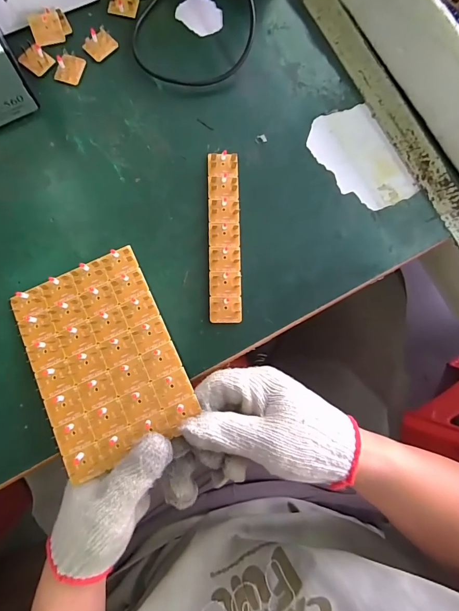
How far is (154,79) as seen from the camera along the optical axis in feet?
1.093

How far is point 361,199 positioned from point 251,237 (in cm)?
12.3

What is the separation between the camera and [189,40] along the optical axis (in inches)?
13.60

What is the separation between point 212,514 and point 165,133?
0.403 m

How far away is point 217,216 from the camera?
327 millimetres

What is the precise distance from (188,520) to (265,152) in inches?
15.94

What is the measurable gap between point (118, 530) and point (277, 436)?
0.137 meters

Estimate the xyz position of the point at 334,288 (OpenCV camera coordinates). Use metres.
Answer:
(0.099, -0.018, 0.346)

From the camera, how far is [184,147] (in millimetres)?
330

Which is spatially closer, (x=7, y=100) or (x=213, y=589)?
(x=7, y=100)

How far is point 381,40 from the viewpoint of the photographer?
0.365m

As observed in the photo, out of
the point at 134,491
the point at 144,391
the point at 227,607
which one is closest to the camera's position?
the point at 134,491

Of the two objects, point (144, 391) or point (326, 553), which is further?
point (326, 553)

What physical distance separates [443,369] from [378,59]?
1.105 metres

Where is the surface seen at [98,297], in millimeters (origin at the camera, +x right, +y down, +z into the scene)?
(-116, -9, 294)

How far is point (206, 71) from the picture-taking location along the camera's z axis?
341mm

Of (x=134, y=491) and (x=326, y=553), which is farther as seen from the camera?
(x=326, y=553)

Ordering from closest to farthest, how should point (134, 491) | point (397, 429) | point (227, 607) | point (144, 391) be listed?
point (134, 491), point (144, 391), point (227, 607), point (397, 429)

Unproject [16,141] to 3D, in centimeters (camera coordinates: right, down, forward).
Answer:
(-21.0, -16.2, 30.9)

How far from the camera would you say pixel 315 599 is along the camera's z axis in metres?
0.286

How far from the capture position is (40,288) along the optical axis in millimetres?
294

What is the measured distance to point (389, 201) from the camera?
365 millimetres

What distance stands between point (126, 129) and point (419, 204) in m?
0.308
